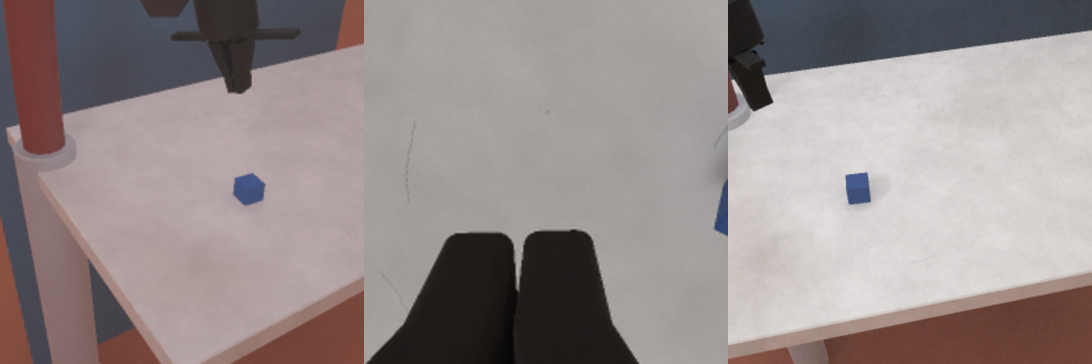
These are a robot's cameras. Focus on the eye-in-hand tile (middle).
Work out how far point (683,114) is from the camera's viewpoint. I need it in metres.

It's about 0.315 m away.

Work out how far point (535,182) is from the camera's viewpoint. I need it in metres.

It's about 0.346 m away.

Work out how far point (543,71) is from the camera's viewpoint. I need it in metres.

It's about 0.321 m away.

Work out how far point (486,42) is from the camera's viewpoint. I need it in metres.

It's about 0.322 m away.

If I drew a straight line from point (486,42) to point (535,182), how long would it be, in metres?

Somewhere around 0.055 m.

